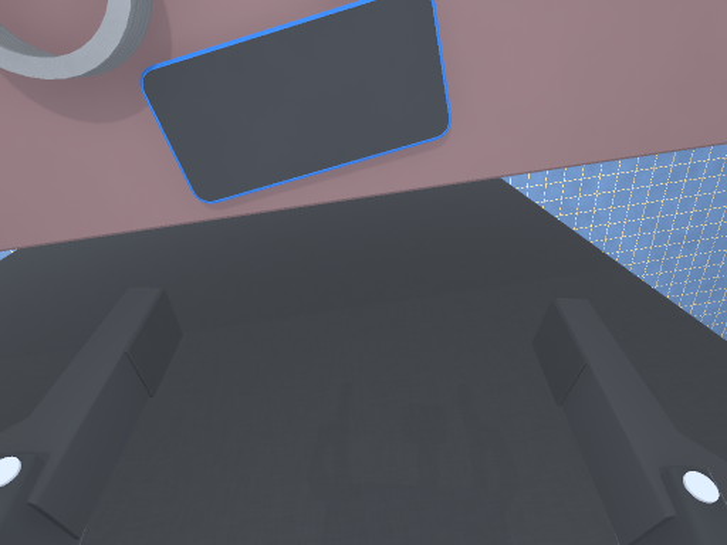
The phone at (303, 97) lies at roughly 213 mm from the camera.
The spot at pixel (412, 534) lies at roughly 303 mm from the camera.
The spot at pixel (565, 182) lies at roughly 1225 mm from the camera.
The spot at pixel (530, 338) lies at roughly 476 mm from the camera.
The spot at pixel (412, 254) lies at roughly 701 mm from the camera.
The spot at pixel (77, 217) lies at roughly 244 mm from the camera.
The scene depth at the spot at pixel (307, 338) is 531 mm.
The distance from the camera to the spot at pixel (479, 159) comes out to 245 mm.
